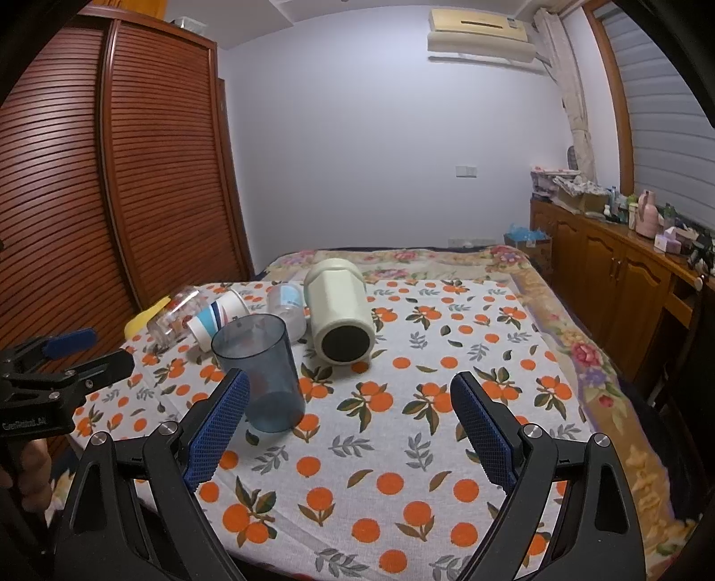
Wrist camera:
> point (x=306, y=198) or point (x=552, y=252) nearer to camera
point (x=552, y=252)
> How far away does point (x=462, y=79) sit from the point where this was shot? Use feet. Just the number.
5.1
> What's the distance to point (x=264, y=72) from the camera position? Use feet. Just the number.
5.7
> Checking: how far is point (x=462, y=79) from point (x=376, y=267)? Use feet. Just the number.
5.8
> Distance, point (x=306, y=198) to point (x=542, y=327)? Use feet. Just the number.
6.7
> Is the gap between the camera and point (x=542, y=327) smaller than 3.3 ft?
yes
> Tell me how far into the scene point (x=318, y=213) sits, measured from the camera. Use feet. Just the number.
7.5
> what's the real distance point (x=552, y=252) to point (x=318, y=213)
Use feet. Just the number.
6.3
